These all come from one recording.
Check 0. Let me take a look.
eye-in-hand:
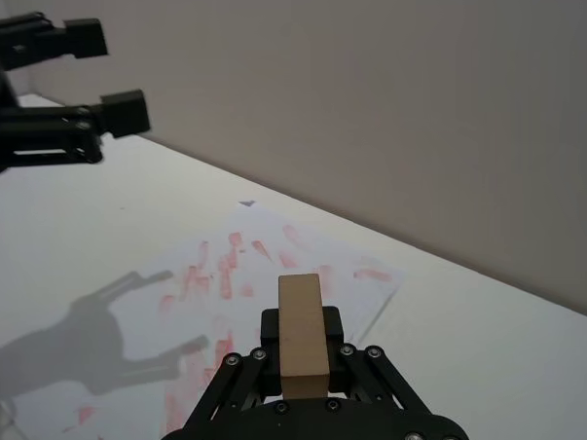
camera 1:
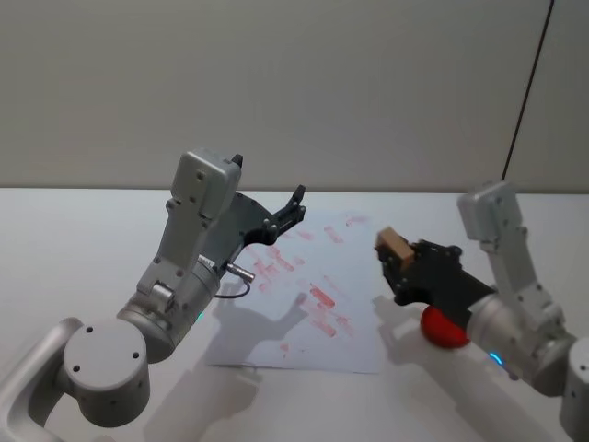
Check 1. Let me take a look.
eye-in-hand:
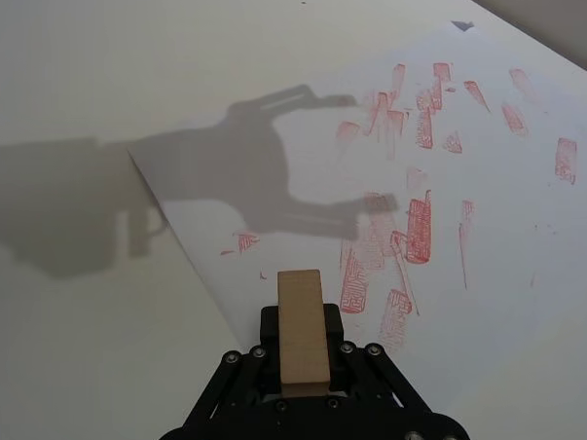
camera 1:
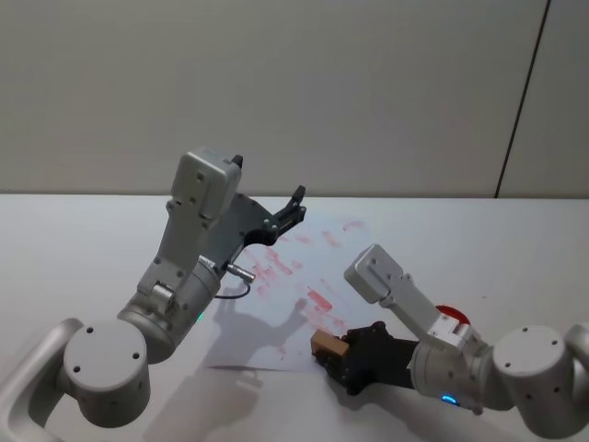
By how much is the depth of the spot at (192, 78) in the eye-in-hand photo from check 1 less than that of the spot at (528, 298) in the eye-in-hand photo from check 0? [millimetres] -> 112 mm
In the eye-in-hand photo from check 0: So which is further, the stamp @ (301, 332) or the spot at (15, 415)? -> The spot at (15, 415)
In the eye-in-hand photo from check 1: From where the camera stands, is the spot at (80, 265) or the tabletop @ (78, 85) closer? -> The spot at (80, 265)
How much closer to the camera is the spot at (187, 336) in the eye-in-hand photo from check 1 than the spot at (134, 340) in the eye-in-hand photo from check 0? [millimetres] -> 124 mm
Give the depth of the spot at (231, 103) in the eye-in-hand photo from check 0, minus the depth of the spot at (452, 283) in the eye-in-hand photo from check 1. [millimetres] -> 288 mm
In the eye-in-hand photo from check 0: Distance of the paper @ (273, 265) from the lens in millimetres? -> About 376 mm
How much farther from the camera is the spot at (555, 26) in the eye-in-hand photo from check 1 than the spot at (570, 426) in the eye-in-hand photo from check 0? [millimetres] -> 43 mm
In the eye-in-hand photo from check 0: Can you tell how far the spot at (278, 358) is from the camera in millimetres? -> About 143 mm
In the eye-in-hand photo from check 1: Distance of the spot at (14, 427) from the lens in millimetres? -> About 152 mm
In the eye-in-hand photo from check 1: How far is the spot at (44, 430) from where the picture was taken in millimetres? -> About 152 mm
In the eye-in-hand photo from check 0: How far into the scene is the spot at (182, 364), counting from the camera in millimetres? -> About 283 mm
